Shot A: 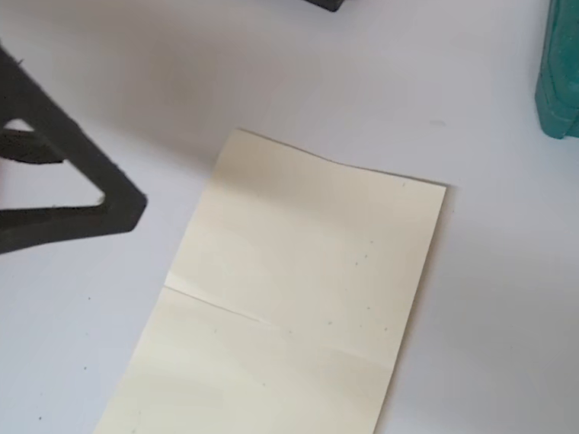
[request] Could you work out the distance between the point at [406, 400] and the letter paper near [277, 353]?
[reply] Measured point to point, the point at [406, 400] and the letter paper near [277, 353] are 75 millimetres apart.
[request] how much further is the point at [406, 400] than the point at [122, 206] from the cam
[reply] Along the viewing axis, the point at [406, 400] lies beyond the point at [122, 206] by 49 millimetres.
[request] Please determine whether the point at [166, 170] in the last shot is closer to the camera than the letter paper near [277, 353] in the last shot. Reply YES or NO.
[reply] NO
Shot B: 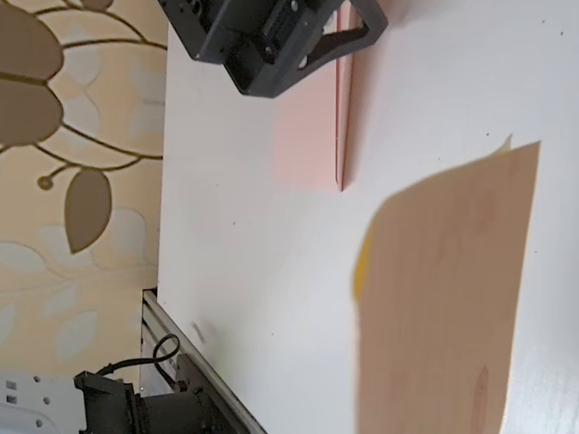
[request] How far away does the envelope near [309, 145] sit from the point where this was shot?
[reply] The camera is separated from the envelope near [309, 145] by 343 millimetres.
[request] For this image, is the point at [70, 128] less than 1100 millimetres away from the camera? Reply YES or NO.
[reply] YES
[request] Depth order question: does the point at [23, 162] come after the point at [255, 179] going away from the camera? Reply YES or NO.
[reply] YES
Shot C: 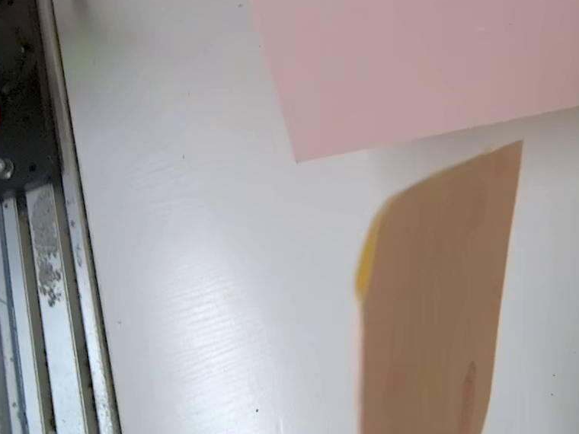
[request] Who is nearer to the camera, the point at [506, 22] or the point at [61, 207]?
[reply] Of the point at [506, 22] and the point at [61, 207], the lower depth value goes to the point at [506, 22].
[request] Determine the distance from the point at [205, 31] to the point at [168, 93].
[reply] The Euclidean distance from the point at [205, 31] to the point at [168, 93] measures 54 millimetres.
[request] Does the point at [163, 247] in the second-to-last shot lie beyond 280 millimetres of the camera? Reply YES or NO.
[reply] YES
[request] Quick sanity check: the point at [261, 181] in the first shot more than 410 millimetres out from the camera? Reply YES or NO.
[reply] NO
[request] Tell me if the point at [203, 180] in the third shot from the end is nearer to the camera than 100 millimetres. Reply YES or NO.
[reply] NO
